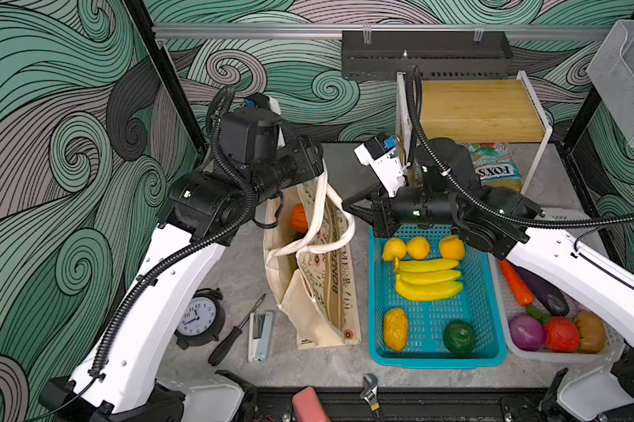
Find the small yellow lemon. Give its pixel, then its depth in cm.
(395, 246), 94.6 cm
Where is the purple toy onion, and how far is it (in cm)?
(527, 333), 79.7 cm
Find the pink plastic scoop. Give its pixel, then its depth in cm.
(313, 418), 73.2 cm
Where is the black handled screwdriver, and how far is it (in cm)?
(223, 349), 82.0 cm
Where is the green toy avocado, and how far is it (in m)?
(459, 336), 0.805 m
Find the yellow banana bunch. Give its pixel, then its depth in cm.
(428, 279), 89.9 cm
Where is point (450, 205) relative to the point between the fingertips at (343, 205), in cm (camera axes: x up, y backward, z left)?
0.8, 11.7, -15.4
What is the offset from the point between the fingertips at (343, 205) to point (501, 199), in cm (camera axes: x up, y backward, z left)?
1.9, 15.2, -21.1
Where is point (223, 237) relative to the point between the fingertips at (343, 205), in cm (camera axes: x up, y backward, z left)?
-1.5, 24.0, 11.0
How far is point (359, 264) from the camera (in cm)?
96.6
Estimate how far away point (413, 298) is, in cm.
89.3
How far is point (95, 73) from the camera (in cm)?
80.3
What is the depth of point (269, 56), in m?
1.037
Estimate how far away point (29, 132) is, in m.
0.646
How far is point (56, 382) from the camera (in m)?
0.376
